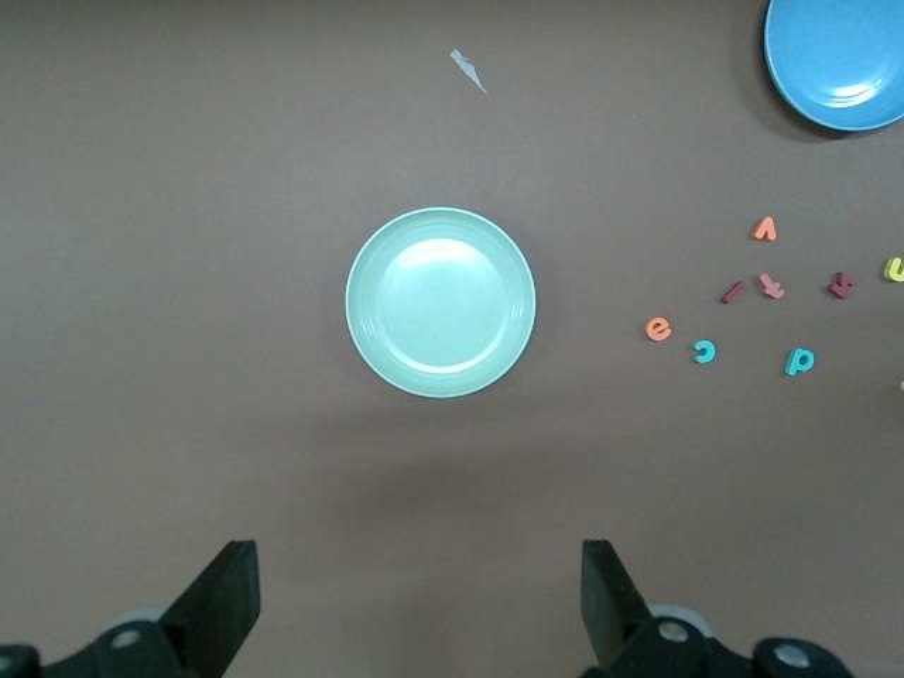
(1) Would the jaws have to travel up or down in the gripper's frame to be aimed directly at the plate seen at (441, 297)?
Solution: up
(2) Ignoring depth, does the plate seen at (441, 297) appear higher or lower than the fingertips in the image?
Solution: higher
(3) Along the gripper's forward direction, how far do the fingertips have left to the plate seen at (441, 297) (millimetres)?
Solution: 432 millimetres
